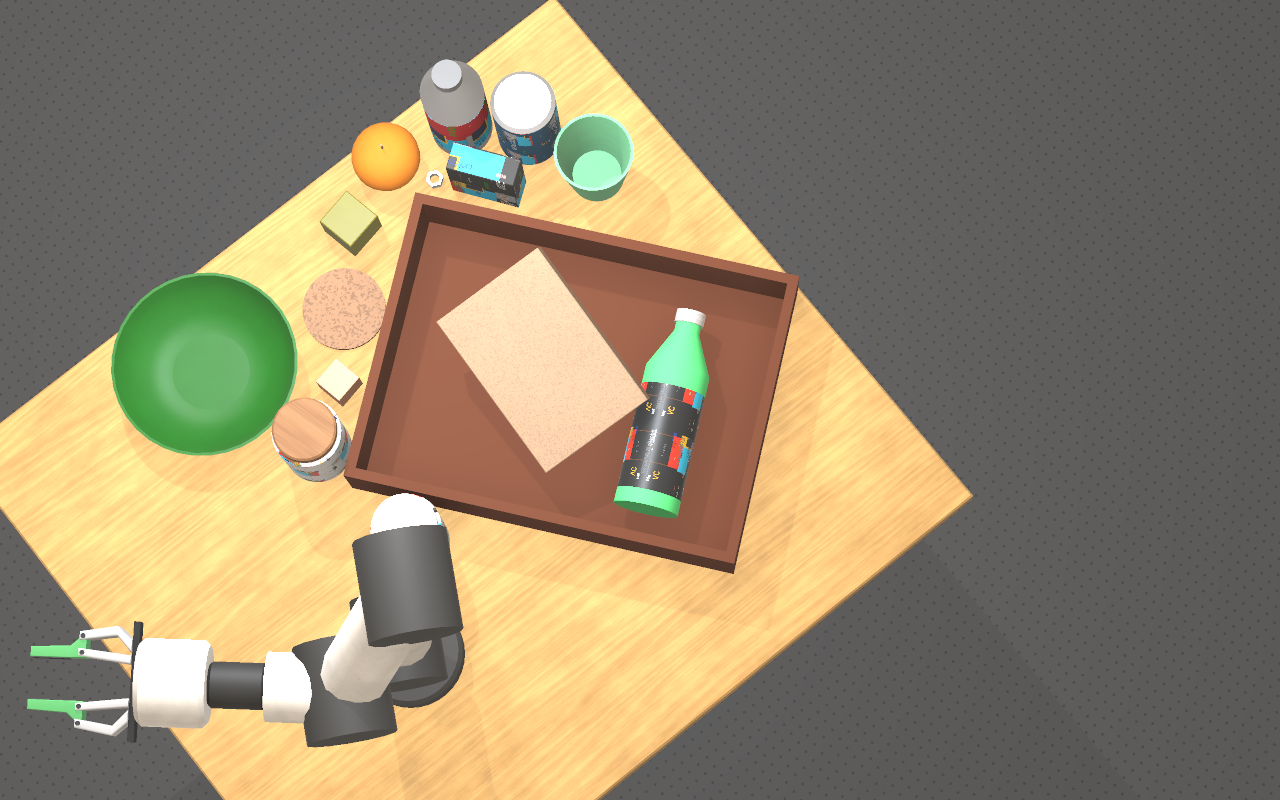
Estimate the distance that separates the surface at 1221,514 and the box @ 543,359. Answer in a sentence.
The segment joining the surface at 1221,514 and the box @ 543,359 has a length of 1.13 metres.

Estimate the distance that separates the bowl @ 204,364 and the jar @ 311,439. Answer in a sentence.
The segment joining the bowl @ 204,364 and the jar @ 311,439 has a length of 0.20 metres.

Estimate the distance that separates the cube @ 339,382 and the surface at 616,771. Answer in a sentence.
The segment joining the cube @ 339,382 and the surface at 616,771 has a length of 0.48 metres.

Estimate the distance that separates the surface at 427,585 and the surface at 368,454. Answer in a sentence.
The segment joining the surface at 427,585 and the surface at 368,454 has a length of 0.53 metres.

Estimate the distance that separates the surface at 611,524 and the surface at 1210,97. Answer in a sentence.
The segment joining the surface at 611,524 and the surface at 1210,97 has a length of 1.22 metres.

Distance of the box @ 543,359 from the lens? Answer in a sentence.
From where the picture was taken, the box @ 543,359 is about 2.94 metres away.

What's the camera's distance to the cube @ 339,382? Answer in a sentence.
The distance from the camera to the cube @ 339,382 is 3.00 metres.

